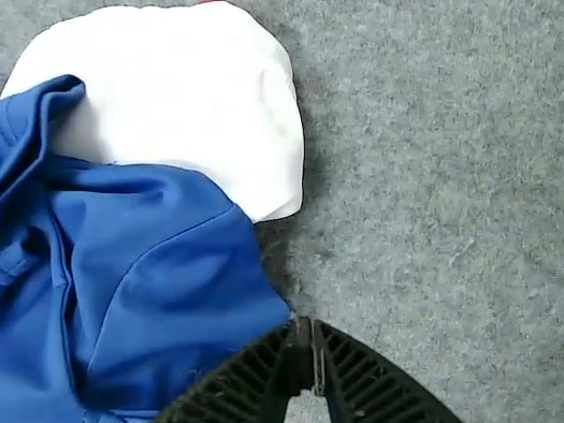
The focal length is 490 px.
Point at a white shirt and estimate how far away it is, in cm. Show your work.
Pixel: (184, 97)
Edge pixels: (32, 40), (303, 134)
Size in the image = sqrt((303 - 32)^2 + (134 - 40)^2) = 287 px
Real size: about 13.3 cm
Distance = focal length * real size / size in the image = 490 * 13.3 / 287 = 22.7 cm
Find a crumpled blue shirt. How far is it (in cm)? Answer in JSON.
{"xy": [140, 279], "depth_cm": 20.6}
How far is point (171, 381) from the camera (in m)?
0.221
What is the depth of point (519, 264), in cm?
27.8
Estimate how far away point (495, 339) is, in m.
0.281
